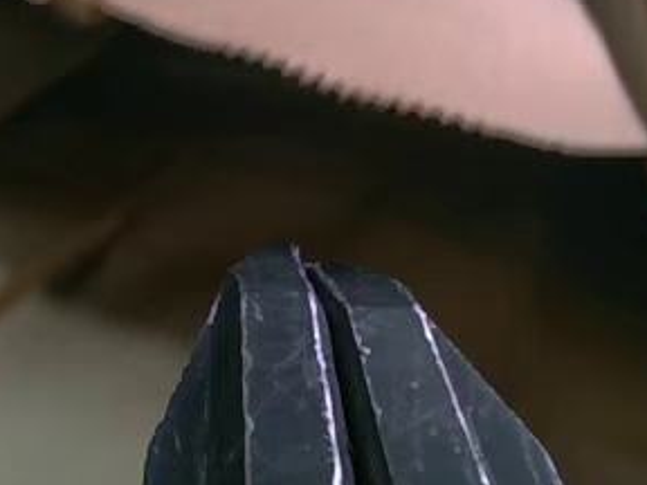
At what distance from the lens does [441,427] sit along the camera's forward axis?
2.60 inches

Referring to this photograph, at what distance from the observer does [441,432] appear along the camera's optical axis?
6.6cm

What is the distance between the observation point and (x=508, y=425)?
0.069 metres

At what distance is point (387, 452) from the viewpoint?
0.063 meters

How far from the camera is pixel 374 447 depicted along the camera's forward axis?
64mm

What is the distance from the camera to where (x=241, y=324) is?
0.073 metres

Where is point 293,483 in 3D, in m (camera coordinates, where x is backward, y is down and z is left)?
(-0.060, 0.016, 0.002)

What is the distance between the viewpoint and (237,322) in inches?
2.89

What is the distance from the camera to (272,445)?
0.062 meters

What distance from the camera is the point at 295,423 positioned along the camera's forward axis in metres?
0.064
